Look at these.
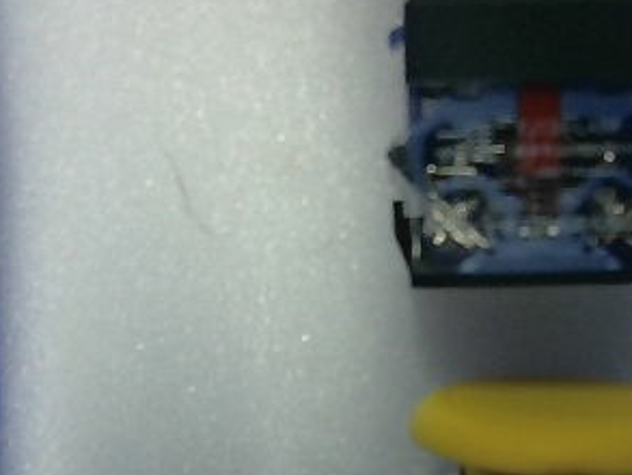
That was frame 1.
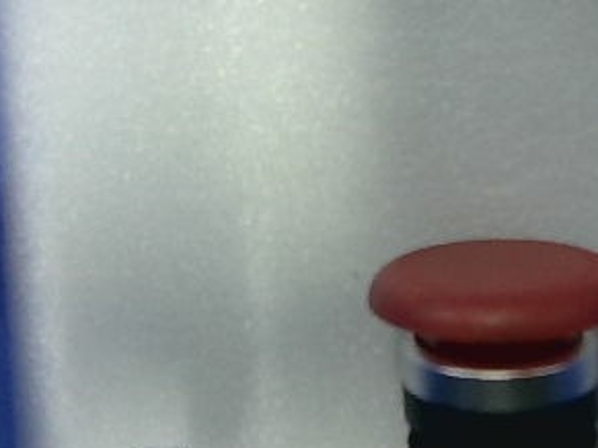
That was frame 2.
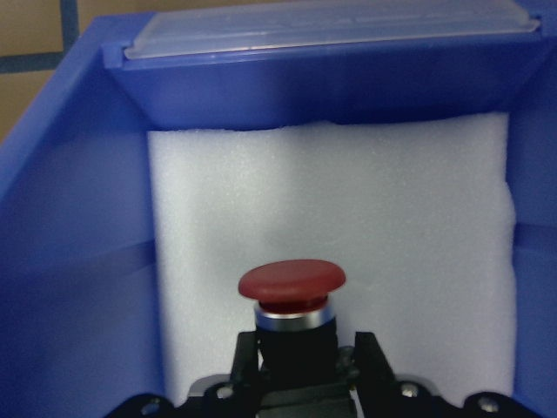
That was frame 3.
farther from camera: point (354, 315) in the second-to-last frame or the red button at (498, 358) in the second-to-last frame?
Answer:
point (354, 315) in the second-to-last frame
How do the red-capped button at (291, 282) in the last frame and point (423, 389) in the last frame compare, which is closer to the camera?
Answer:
point (423, 389) in the last frame
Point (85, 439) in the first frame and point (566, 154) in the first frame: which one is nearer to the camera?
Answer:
point (566, 154) in the first frame
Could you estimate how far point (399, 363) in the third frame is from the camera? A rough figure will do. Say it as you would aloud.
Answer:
twenty centimetres
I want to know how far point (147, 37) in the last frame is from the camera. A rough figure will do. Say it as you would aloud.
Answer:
sixteen centimetres
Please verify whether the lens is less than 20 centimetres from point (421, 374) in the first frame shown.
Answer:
yep
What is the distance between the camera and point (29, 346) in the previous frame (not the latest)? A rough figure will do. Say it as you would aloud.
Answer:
seventeen centimetres
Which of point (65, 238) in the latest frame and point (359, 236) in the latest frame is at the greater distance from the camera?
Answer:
point (359, 236) in the latest frame
